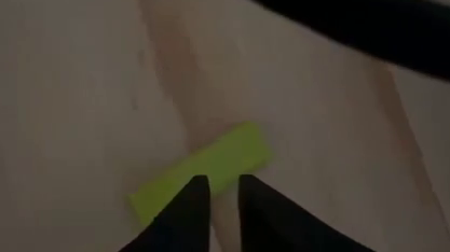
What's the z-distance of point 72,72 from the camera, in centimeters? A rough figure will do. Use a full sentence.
From the viewpoint of this photo, point 72,72 is 18cm away.
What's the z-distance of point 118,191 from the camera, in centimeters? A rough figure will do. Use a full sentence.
From the viewpoint of this photo, point 118,191 is 18cm away.
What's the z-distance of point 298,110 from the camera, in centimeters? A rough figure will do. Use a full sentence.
From the viewpoint of this photo, point 298,110 is 21cm away.
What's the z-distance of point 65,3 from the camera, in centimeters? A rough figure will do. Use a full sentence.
From the viewpoint of this photo, point 65,3 is 19cm away.
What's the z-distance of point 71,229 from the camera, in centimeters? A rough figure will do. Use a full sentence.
From the viewpoint of this photo, point 71,229 is 17cm away.
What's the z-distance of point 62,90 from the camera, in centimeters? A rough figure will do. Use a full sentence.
From the viewpoint of this photo, point 62,90 is 18cm away.
